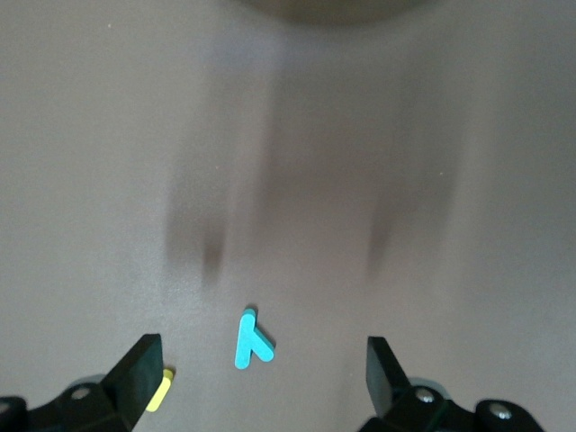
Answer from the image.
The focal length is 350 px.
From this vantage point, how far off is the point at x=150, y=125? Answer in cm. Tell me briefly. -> 18.7 centimetres.
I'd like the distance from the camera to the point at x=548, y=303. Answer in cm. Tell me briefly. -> Estimated at 22.4 centimetres.
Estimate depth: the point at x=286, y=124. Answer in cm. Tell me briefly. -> Looks like 19.3 centimetres.
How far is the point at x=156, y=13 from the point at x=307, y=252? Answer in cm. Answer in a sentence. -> I get 15.1 centimetres.
